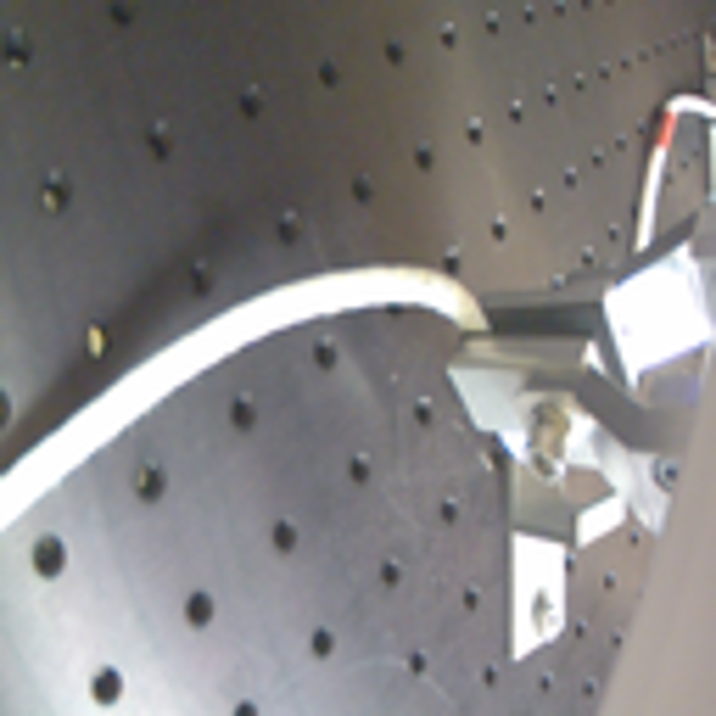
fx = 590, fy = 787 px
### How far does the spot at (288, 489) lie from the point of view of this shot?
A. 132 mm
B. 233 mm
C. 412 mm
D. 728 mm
A

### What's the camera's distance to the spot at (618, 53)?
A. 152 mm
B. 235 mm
B

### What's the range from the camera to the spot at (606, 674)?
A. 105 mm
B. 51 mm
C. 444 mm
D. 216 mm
D

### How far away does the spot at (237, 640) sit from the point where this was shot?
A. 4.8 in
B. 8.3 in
A

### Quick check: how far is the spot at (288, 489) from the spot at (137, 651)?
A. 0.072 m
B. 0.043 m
B

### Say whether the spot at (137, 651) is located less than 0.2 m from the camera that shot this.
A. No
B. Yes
B

